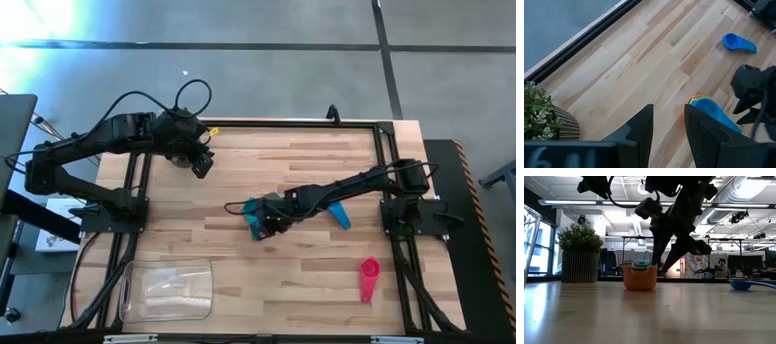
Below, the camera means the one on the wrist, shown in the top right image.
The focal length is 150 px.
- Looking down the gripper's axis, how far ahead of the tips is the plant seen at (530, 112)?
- Approximately 0.064 m.
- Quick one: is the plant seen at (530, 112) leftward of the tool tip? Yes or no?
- Yes.
